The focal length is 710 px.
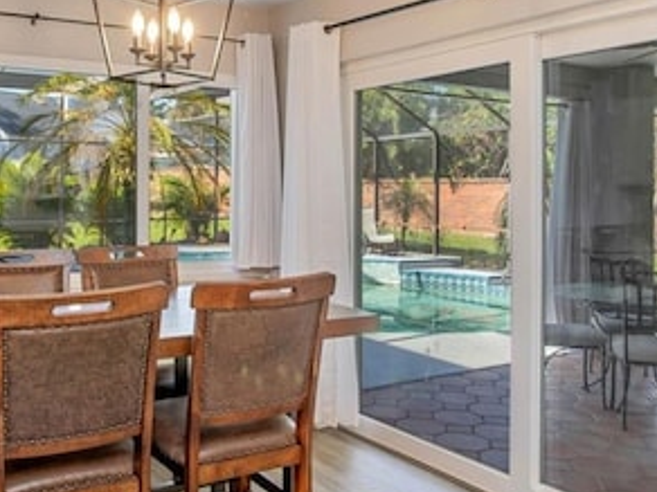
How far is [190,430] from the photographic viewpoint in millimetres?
2089

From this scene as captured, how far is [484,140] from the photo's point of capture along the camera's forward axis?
3.56 m

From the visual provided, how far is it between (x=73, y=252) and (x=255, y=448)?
2223 millimetres

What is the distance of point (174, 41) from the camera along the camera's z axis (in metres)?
2.29

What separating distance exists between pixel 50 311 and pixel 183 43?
1.04 meters

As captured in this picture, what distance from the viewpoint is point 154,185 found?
4.36m

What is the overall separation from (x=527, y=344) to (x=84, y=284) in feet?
6.45

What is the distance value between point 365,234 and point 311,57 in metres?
1.08

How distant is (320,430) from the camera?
4.22m

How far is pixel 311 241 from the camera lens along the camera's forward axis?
164 inches

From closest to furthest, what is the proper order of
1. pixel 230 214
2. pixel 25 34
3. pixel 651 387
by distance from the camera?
pixel 651 387 < pixel 25 34 < pixel 230 214

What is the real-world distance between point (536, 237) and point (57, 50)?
2708mm

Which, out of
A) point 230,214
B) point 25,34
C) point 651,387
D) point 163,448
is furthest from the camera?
point 230,214

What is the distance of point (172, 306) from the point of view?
2.71 meters

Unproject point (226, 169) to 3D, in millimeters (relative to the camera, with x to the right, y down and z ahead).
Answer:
(-693, -512, 4693)

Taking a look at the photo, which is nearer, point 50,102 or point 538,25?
point 538,25

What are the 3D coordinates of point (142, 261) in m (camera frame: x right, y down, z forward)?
(-0.86, 0.07, 3.22)

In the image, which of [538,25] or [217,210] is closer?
[538,25]

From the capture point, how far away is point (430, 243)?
12.8ft

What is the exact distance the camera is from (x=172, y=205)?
4459 millimetres

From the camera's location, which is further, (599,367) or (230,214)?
(230,214)

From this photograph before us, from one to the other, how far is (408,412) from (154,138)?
2203mm

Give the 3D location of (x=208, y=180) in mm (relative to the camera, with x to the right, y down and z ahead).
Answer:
(-808, -435, 4654)
